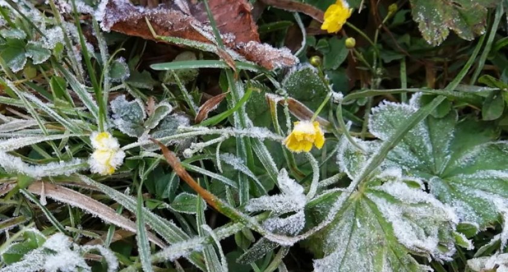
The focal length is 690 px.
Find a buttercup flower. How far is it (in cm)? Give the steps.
Location: (105, 153)
Endpoints: (103, 132), (106, 174)
Span in the image = √((106 - 103)² + (174 - 132)²) = 42 px
Physical span ≈ 1.9 cm
Depth = focal length × physical span / span in the image = 690 × 1.9 / 42 = 31.2 cm
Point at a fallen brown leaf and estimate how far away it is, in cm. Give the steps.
Location: (297, 109)
Endpoints: (267, 95), (329, 125)
Span in the image = √((329 - 267)² + (125 - 95)²) = 69 px
Physical span ≈ 3.5 cm
Depth = focal length × physical span / span in the image = 690 × 3.5 / 69 = 35.0 cm
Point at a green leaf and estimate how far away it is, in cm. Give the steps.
Location: (305, 86)
Endpoints: (290, 71), (325, 110)
Span in the image = √((325 - 290)² + (110 - 71)²) = 52 px
Physical span ≈ 2.7 cm
Depth = focal length × physical span / span in the image = 690 × 2.7 / 52 = 35.8 cm
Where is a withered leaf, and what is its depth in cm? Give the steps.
Location: (87, 207)
Endpoints: (34, 182), (166, 245)
Span in the image = √((166 - 34)² + (245 - 182)²) = 146 px
Physical span ≈ 6.8 cm
Depth = focal length × physical span / span in the image = 690 × 6.8 / 146 = 32.1 cm
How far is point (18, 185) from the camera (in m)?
0.309
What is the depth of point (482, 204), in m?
0.325
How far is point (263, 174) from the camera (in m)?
0.339
